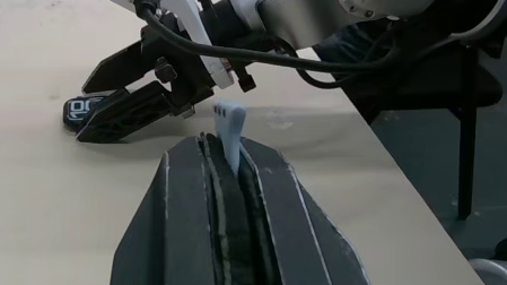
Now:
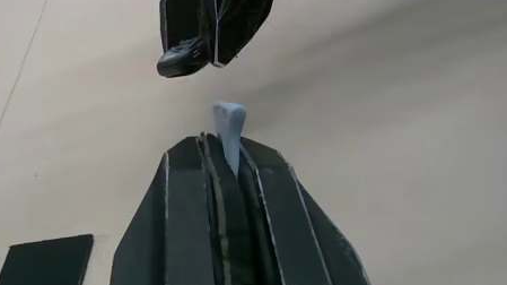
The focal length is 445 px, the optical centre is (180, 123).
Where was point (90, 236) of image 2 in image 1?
out of view
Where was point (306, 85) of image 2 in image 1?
hidden
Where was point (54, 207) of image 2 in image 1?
out of view
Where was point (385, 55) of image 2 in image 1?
hidden
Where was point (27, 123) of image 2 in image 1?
out of view
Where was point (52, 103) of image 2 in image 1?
out of view
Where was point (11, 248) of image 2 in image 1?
out of view
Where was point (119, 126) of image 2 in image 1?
out of view
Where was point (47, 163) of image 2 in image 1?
out of view
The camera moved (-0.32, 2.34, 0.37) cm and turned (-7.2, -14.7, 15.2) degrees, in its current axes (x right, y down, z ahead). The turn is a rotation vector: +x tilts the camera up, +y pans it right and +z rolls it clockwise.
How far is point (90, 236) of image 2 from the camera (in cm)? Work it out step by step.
Match in image 1: out of view, so can't triangulate
Depth by eye ≈ 24.2 cm
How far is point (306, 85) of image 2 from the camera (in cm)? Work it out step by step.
Match in image 1: hidden, so can't triangulate
Depth by eye ≈ 26.5 cm
